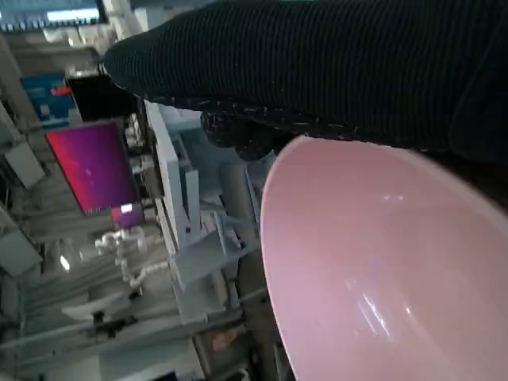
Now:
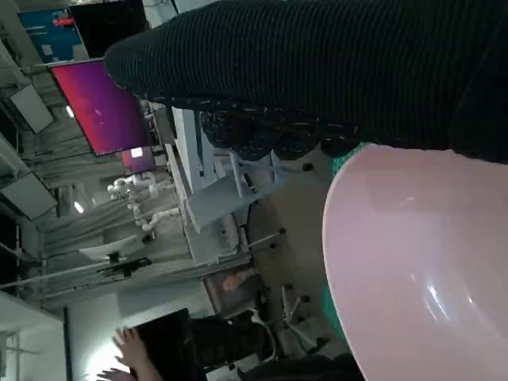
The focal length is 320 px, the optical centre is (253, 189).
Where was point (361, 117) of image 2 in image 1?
on the gripper
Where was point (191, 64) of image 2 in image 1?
on the gripper
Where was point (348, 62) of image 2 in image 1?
on the gripper
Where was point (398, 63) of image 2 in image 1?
on the gripper
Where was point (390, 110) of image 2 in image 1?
on the gripper
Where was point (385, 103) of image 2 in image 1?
on the gripper
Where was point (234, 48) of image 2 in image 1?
on the gripper
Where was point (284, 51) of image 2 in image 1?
on the gripper
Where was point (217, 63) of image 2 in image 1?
on the gripper
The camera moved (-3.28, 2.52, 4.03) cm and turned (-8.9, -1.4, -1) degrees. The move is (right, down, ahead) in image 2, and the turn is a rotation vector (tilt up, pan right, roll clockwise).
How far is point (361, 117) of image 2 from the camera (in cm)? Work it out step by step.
Match in image 1: it moves with the camera, so can't triangulate
Estimated depth ~ 6.0 cm
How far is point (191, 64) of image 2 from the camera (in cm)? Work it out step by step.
Match in image 1: it moves with the camera, so can't triangulate
Estimated depth ~ 7.1 cm
